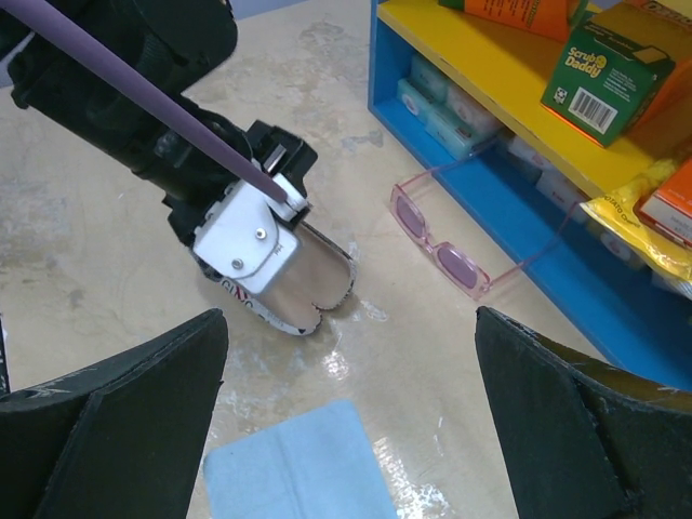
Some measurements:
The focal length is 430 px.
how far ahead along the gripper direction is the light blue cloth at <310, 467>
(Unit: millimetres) 13 mm.
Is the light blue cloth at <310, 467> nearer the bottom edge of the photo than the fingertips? Yes.
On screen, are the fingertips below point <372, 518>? No.
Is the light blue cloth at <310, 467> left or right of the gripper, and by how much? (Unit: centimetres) 3.5 cm to the left.
